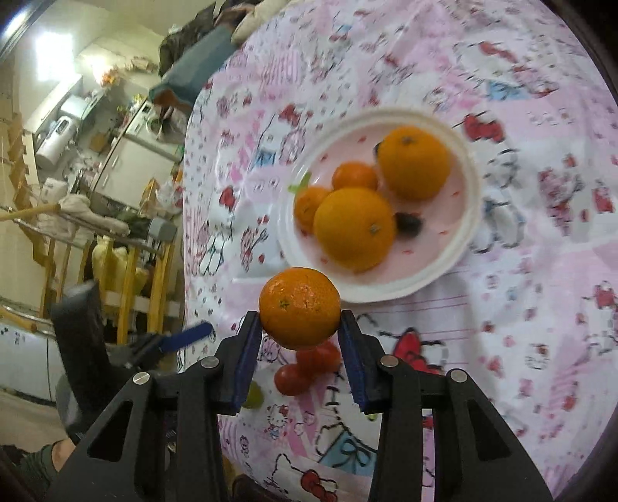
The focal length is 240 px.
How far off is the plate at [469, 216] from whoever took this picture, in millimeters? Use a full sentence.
The estimated depth of the plate at [469, 216] from the camera is 137 millimeters.

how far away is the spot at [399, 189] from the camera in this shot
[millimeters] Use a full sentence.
The z-distance from the camera to the spot at [399, 189] is 175 millimeters.

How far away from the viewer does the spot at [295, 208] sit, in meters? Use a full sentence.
Relative to the camera, the spot at [295, 208] sits at a depth of 0.229 meters.

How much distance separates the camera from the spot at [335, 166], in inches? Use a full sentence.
The depth of the spot at [335, 166] is 9.7 inches.

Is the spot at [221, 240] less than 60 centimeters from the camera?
Yes.

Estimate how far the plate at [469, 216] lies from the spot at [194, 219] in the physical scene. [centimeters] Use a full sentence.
The real-world distance between the spot at [194, 219] and the plate at [469, 216] is approximately 45.0 centimeters.

